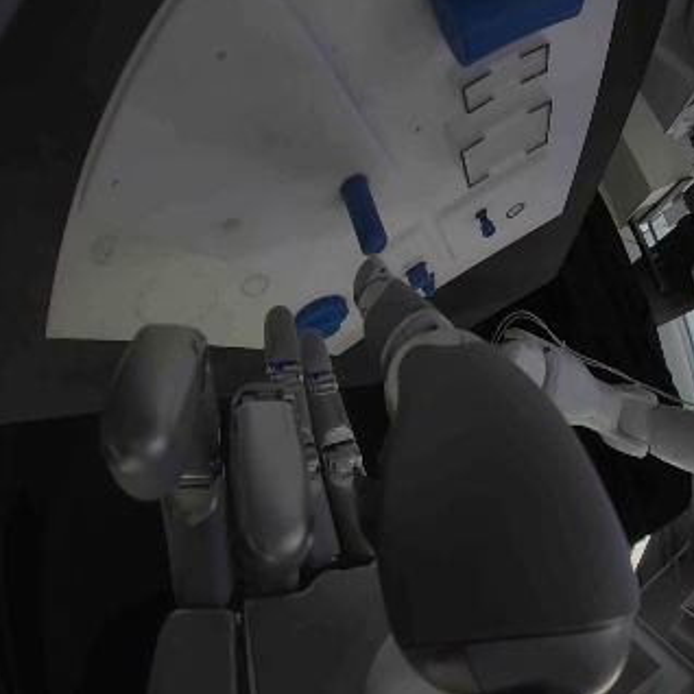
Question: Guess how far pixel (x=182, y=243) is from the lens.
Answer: Around 14.9 centimeters

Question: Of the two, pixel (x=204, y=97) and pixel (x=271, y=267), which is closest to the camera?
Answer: Pixel (x=204, y=97)

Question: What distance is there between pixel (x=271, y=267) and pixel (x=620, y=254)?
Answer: Around 157.1 centimeters

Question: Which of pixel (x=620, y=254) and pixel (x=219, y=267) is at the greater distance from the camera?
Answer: Pixel (x=620, y=254)

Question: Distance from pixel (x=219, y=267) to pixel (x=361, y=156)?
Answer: Around 11.0 centimeters

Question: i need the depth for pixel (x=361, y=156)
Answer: Around 15.2 centimeters

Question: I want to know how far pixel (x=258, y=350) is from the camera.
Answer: Around 34.5 centimeters

